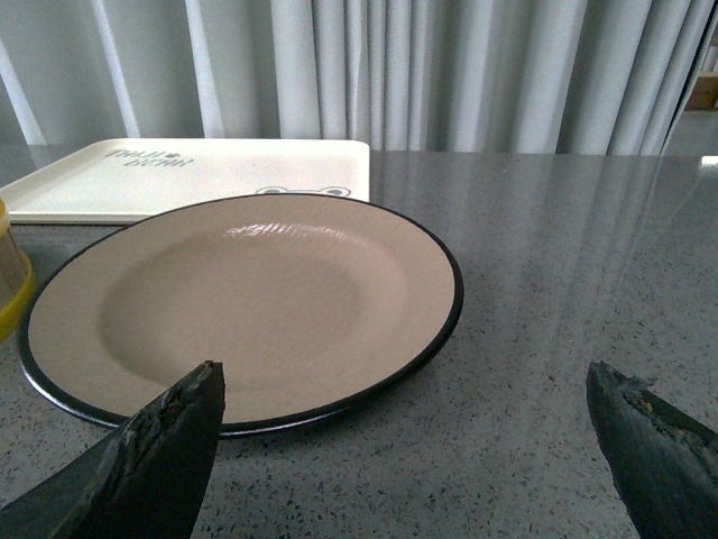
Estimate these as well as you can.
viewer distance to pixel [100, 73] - 65.7 centimeters
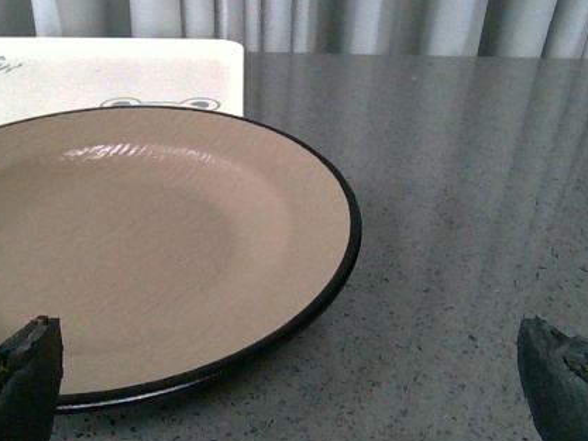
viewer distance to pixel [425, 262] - 30.8 centimeters
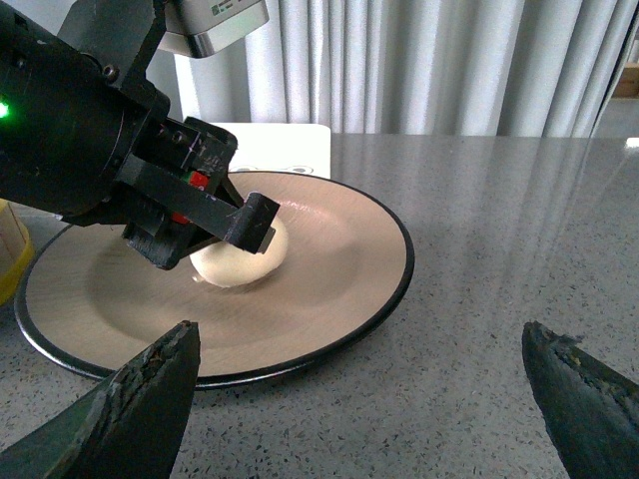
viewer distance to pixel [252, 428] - 19.0 centimeters
